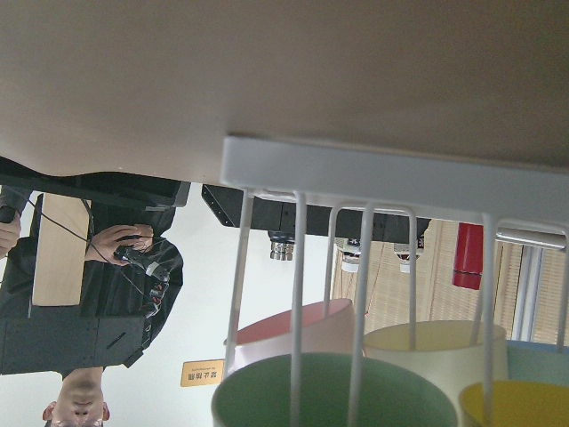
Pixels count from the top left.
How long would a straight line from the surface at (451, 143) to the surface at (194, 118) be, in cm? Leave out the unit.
7
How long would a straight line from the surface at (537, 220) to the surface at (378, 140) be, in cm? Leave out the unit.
5
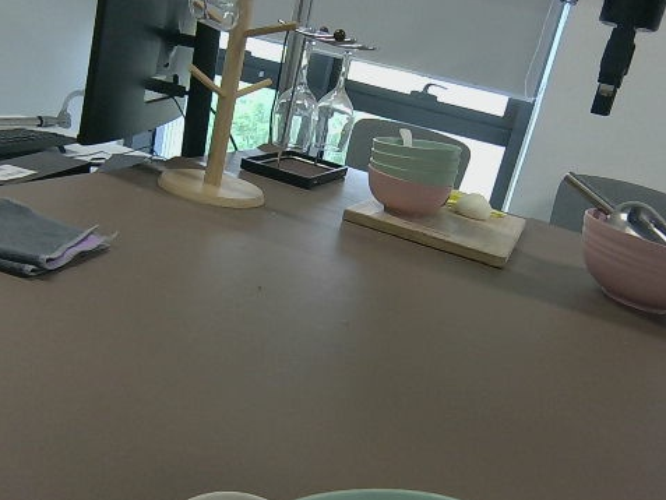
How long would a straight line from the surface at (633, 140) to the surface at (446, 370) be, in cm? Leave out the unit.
178
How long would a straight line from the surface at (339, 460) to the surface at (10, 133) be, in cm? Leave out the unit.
113
